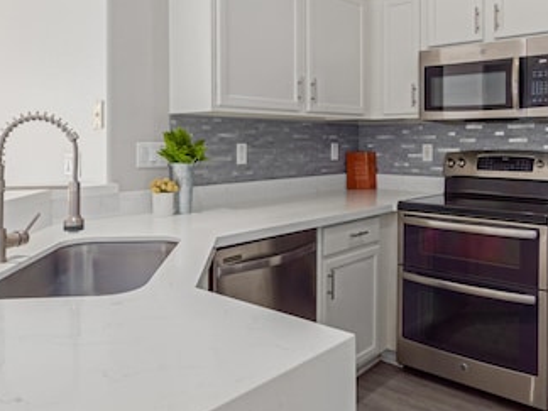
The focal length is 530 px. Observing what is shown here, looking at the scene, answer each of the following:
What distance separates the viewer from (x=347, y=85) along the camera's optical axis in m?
3.02

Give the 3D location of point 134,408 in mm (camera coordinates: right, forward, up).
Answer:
(-163, 672, -239)

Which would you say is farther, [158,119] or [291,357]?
[158,119]

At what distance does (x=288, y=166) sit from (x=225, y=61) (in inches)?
38.6

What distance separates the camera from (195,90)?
241 cm

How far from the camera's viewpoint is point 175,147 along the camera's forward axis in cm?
245

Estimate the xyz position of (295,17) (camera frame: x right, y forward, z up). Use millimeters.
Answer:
(112, 2635, 966)

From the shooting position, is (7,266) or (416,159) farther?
(416,159)

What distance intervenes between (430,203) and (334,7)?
1.22m

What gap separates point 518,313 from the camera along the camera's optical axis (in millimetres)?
2310

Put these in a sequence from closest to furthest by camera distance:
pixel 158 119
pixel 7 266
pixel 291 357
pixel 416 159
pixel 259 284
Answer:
pixel 291 357, pixel 7 266, pixel 259 284, pixel 158 119, pixel 416 159

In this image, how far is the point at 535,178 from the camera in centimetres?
275

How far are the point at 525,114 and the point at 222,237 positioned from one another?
5.26 ft

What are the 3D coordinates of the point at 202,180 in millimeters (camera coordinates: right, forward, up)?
(-358, 2727, 136)

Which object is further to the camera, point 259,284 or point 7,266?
point 259,284

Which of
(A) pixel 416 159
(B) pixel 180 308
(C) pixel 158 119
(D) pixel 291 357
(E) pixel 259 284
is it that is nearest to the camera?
(D) pixel 291 357

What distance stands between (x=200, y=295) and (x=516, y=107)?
2.01 metres

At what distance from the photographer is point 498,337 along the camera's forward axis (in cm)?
239

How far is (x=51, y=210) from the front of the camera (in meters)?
2.22

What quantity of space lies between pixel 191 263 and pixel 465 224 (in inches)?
56.9

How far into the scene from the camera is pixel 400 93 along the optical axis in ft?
10.00

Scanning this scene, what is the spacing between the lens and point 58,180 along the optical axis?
2814mm

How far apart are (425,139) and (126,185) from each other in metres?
1.88
